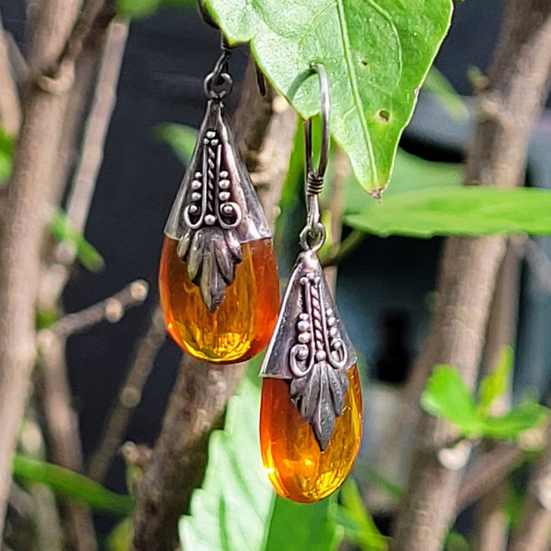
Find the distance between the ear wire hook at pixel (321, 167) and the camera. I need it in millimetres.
115
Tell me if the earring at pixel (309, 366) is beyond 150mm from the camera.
no
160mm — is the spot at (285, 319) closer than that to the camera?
yes
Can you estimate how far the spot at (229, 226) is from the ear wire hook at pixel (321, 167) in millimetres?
13
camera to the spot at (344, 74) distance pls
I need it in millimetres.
100
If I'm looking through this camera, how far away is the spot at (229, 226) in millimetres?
121
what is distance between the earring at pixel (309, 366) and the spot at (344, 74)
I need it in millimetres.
32
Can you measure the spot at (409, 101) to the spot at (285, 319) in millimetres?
30
